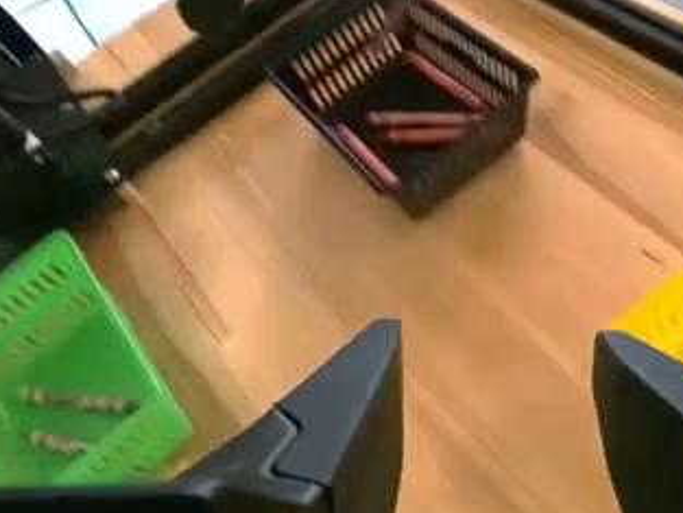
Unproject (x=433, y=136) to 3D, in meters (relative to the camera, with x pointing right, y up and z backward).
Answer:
(0.060, 0.077, -0.451)

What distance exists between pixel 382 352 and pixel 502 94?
0.355m

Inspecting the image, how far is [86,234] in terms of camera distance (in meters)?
0.530

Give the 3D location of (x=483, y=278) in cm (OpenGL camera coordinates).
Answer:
(7.9, -1.2, -38.7)

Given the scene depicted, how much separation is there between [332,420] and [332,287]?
1.149 feet

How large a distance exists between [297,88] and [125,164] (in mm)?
145

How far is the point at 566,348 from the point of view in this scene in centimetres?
34.6

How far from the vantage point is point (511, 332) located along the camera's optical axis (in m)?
0.363

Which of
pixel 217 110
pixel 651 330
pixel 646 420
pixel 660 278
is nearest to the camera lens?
pixel 646 420

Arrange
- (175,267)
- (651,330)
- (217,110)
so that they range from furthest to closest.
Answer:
(217,110), (175,267), (651,330)

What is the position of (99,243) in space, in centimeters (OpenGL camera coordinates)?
(-16.5, 1.0, -52.0)

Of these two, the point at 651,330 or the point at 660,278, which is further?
the point at 660,278

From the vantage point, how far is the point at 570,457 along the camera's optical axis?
318mm

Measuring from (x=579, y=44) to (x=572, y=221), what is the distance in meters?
0.142

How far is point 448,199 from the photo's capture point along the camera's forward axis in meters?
0.424

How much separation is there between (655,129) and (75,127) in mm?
405

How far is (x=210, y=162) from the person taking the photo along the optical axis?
524 mm

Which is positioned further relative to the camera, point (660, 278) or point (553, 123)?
point (553, 123)

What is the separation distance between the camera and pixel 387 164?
1.491 ft

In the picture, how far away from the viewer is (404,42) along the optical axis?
1.616 ft

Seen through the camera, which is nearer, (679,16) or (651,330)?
(651,330)

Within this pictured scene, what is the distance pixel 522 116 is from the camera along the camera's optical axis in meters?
0.404

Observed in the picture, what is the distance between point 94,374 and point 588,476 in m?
0.294
